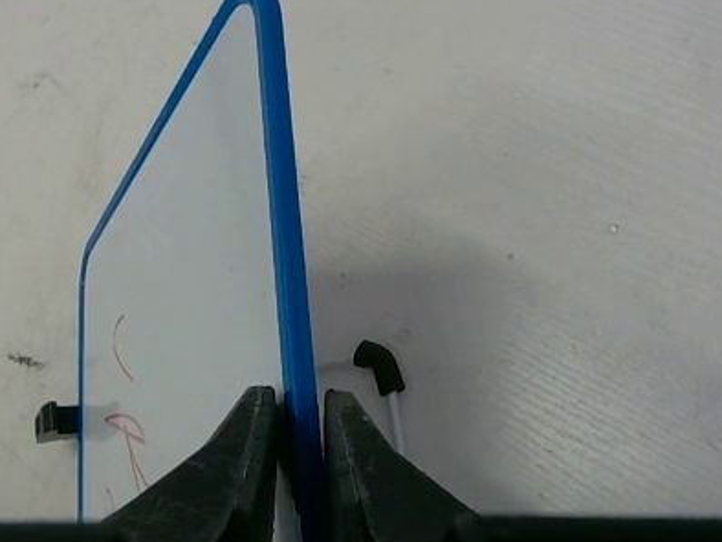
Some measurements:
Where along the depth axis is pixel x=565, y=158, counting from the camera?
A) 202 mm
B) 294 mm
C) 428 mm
B
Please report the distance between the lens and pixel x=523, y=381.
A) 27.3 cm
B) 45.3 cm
A
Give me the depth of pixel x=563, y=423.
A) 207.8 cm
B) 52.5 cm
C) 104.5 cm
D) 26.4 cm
D
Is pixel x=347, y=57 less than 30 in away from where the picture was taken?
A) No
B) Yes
B
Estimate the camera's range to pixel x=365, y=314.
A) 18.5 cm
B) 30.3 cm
B
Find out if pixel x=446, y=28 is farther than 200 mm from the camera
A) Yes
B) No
A
